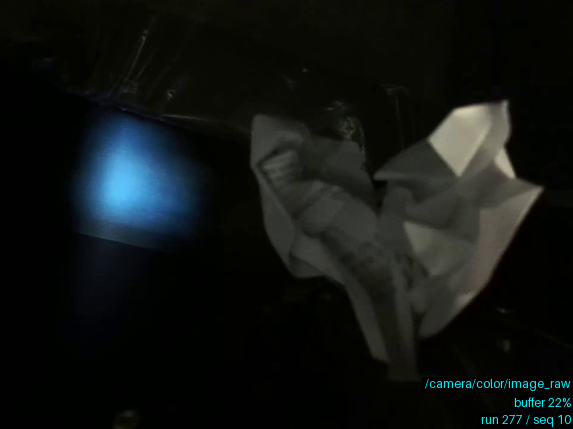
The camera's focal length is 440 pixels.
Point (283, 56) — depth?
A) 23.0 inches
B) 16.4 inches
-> B
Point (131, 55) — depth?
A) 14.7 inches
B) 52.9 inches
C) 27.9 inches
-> A
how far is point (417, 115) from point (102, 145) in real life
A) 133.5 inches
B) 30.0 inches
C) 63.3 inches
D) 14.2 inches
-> D
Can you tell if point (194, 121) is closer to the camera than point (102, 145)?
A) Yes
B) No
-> A
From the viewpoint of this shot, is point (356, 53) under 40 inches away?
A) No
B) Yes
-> B
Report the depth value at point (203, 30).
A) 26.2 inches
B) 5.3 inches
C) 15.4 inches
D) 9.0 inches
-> C
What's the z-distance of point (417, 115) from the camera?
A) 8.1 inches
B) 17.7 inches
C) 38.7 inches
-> B
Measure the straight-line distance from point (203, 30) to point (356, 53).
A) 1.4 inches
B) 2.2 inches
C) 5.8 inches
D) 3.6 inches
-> C
